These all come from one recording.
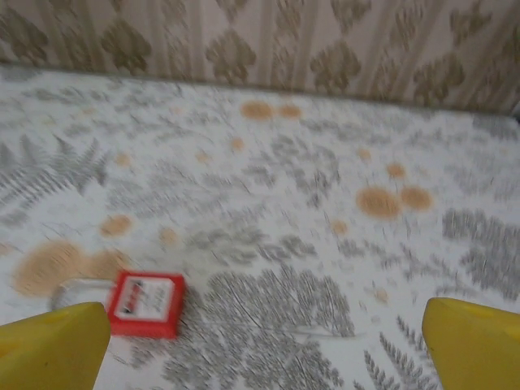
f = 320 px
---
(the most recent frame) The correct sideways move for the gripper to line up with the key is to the left.
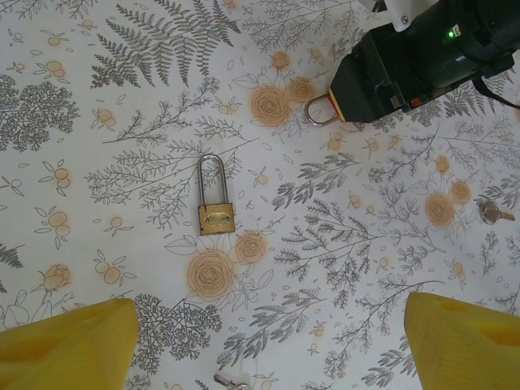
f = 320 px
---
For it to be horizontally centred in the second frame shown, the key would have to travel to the left.
